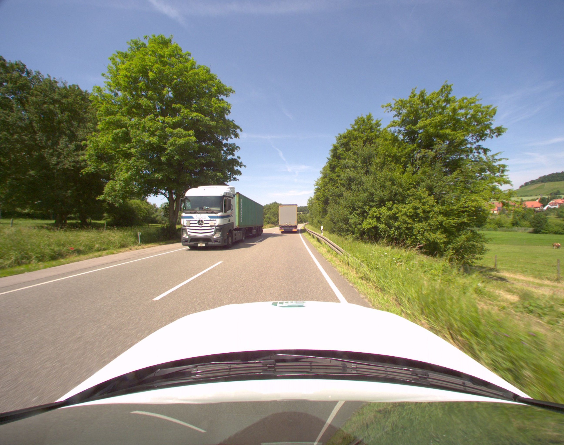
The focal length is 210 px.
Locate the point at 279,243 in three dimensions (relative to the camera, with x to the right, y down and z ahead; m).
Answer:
(-0.45, 1.61, 15.43)

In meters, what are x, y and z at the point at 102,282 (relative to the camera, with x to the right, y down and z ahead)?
(-4.88, 1.61, 5.61)

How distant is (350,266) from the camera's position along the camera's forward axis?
643 centimetres

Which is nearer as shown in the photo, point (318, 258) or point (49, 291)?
point (49, 291)

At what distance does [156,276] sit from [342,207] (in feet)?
41.3

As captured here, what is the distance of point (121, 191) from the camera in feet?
51.7

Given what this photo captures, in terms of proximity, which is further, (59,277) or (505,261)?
(505,261)

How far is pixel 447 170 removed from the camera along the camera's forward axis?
1368 cm

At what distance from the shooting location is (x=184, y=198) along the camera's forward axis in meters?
22.5

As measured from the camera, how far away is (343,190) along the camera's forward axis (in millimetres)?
14777

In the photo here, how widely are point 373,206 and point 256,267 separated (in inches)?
342

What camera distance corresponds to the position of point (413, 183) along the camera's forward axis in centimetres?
1241

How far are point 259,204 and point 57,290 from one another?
1971 cm

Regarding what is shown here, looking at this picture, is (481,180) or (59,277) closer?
(59,277)

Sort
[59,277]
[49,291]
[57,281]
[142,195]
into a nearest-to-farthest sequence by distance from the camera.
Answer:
[49,291], [57,281], [59,277], [142,195]

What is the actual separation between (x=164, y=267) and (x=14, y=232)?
899 cm

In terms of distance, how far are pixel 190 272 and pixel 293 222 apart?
21711 mm

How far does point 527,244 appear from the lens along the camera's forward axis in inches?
2365

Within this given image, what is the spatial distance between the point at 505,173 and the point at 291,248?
44.8 ft

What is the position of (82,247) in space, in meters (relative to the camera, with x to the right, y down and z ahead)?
(-12.88, 1.65, 13.35)

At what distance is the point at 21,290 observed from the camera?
500 cm

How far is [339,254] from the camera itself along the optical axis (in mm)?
8155

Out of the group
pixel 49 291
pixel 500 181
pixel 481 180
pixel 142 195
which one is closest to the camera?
pixel 49 291
